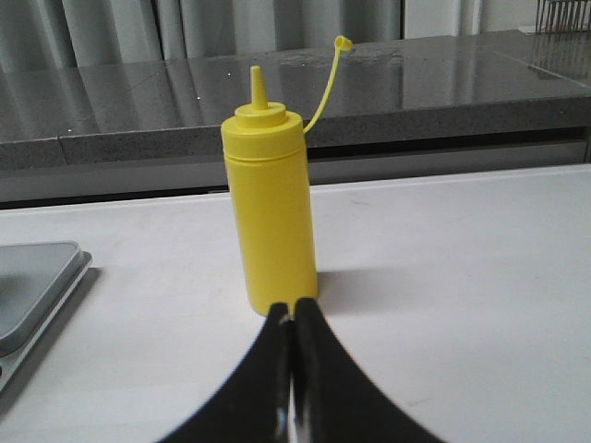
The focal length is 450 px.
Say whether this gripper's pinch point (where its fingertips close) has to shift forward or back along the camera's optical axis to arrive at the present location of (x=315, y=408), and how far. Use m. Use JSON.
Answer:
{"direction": "back", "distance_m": 0.046}

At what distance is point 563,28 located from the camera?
3.361 ft

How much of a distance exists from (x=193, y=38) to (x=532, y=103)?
2.713ft

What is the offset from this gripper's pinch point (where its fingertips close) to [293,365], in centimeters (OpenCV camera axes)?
(-0.3, -0.1, -2.5)

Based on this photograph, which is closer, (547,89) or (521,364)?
(521,364)

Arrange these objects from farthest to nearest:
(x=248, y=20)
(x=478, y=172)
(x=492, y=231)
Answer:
(x=248, y=20)
(x=478, y=172)
(x=492, y=231)

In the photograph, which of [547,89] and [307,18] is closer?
[547,89]

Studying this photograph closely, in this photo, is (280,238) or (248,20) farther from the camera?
(248,20)

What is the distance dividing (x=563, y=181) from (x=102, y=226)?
58.8 cm

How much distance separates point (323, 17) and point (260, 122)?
928mm

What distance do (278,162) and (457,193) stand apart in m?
0.332

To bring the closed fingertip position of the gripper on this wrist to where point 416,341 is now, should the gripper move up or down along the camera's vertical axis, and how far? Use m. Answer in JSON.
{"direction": "down", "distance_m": 0.071}

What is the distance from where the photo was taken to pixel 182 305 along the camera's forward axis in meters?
0.424

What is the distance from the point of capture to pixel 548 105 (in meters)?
0.578

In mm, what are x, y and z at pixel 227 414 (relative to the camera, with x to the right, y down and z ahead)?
(-9, 30, 67)

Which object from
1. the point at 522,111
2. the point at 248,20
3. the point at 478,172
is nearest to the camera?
the point at 522,111

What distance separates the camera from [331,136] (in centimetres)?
60.0

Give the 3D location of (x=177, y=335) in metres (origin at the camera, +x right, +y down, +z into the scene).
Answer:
(-0.098, 0.106, 0.389)

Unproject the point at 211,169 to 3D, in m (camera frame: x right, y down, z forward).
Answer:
(-0.114, -0.058, 0.636)

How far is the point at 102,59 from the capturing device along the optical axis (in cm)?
116.7

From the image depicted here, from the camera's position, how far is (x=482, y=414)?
29.7cm

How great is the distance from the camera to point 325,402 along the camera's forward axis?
0.070 meters

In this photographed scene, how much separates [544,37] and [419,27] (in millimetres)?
281

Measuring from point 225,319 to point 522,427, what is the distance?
23.6cm

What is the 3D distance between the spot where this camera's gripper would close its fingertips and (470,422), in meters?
0.232

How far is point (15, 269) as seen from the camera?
0.430 metres

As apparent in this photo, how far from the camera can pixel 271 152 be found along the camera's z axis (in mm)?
325
